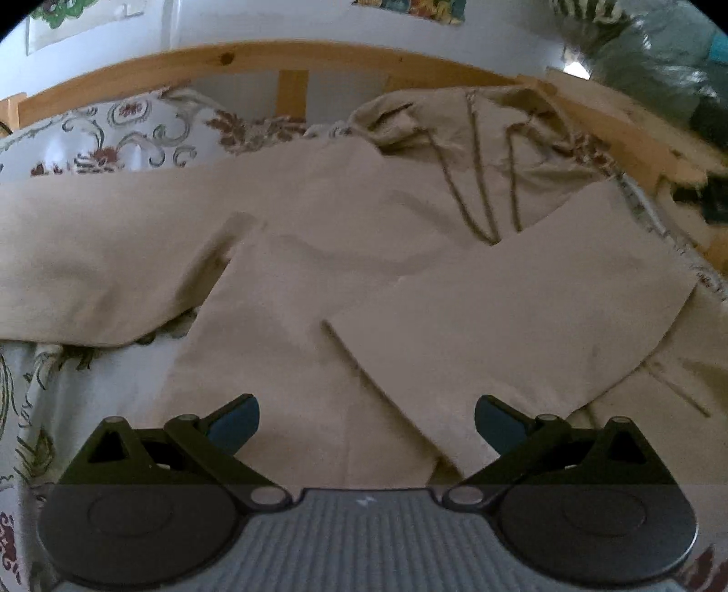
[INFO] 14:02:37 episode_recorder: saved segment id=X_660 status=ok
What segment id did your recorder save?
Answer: X_660
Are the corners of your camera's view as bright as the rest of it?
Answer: No, the top corners are dark, as if cut off by the edge of the lens.
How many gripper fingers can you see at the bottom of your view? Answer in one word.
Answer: Two
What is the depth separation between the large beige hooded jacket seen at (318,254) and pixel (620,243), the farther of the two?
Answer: 62 mm
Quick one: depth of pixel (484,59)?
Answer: 544 mm
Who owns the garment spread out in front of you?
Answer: I can't tell who owns it from the photo.
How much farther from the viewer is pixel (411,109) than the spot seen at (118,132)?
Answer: 111 mm
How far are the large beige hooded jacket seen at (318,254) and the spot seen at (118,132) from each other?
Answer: 315 mm
